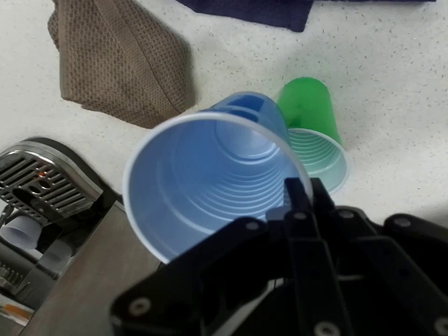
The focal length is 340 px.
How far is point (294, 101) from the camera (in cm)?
32.7
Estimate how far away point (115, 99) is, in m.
0.379
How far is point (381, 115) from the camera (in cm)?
39.9
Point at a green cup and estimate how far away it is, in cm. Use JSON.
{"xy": [304, 103], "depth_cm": 32.2}
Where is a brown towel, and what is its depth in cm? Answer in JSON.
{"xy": [123, 54], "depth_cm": 35.4}
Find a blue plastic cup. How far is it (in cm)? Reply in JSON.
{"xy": [213, 162], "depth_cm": 25.0}
